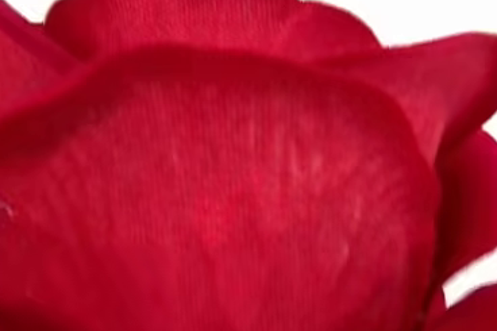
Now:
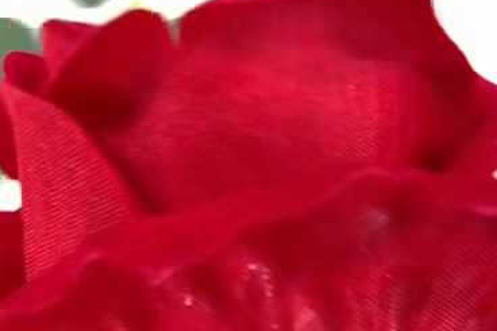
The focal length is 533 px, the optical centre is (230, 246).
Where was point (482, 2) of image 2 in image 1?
out of view
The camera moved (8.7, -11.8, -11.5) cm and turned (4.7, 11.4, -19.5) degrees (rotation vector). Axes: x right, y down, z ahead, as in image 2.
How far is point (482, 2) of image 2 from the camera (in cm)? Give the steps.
Match in image 1: out of view, so can't triangulate
Depth by eye ≈ 25.7 cm
